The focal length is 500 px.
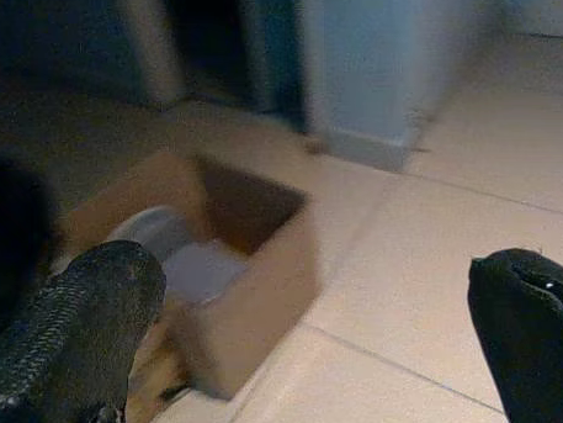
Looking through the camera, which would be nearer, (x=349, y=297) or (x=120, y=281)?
(x=120, y=281)

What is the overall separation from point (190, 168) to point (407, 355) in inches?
20.88

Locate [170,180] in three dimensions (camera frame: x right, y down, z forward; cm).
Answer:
(-21.7, -6.0, 98.1)

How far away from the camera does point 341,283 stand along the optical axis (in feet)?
3.251

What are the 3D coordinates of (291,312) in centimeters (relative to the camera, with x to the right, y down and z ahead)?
(1.7, 18.3, 90.3)

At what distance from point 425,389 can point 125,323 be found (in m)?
0.833

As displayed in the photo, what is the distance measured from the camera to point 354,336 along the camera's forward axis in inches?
35.80

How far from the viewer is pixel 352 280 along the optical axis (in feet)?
3.254

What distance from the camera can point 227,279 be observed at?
866mm

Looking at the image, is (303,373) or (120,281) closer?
(120,281)

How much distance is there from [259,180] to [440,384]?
0.456 metres

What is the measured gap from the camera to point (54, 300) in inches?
2.68

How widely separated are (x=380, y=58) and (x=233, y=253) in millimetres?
507

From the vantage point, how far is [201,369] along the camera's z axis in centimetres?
80.4

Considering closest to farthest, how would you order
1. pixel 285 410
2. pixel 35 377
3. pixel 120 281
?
pixel 35 377
pixel 120 281
pixel 285 410

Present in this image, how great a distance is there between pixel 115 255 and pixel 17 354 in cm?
3.4

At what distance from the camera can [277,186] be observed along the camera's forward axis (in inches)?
33.47

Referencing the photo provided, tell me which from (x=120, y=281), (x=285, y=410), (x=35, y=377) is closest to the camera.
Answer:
(x=35, y=377)

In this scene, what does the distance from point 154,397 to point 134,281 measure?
0.805m

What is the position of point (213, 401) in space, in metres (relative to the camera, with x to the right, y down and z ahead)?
(-0.117, 0.326, 0.849)

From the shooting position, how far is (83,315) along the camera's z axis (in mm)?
69

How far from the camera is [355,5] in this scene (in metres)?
1.013
